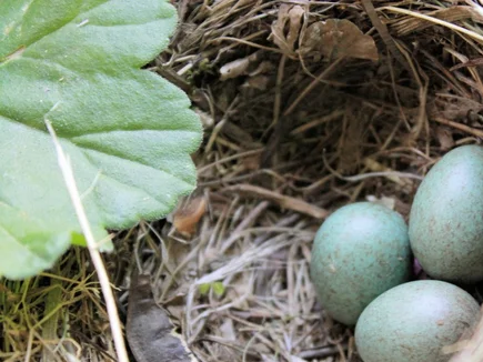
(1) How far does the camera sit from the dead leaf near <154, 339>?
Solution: About 0.208 meters
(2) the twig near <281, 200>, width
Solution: About 0.003 meters
